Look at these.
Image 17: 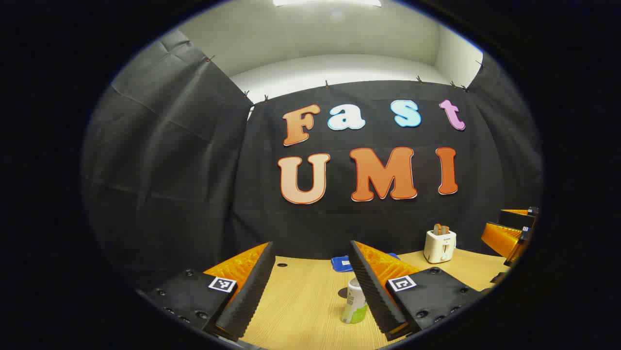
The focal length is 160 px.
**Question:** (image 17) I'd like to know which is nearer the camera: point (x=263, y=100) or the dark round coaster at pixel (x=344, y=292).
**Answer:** dark round coaster at pixel (x=344, y=292)

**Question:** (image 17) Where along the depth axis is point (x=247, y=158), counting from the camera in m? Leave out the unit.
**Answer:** 1.026

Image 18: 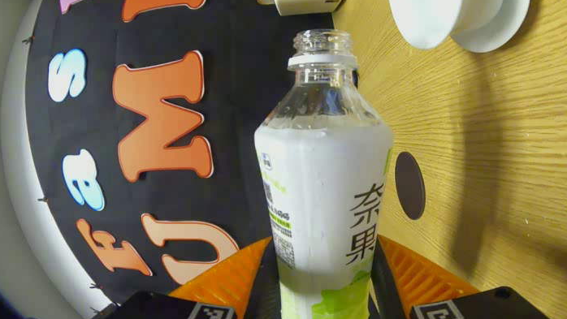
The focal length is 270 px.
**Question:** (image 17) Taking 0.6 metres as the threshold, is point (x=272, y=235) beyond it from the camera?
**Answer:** Yep.

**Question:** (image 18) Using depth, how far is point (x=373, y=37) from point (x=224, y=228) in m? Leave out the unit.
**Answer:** 0.644

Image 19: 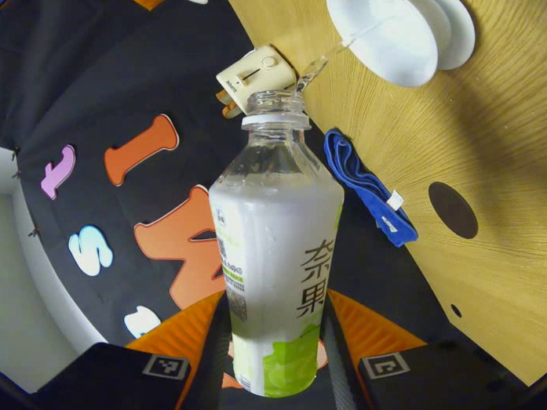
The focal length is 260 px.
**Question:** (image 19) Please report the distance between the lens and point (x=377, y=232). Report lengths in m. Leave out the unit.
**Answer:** 0.625

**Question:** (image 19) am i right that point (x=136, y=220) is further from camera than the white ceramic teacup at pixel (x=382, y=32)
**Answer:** Yep.

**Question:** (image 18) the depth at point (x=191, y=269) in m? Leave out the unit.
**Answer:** 0.751

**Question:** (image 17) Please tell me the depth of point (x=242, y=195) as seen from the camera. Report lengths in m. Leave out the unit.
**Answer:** 0.910

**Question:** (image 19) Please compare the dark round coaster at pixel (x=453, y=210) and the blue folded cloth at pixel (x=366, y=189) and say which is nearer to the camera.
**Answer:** dark round coaster

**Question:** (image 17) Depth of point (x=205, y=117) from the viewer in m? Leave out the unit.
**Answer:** 0.754

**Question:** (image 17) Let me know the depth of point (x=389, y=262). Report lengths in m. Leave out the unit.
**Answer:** 0.095

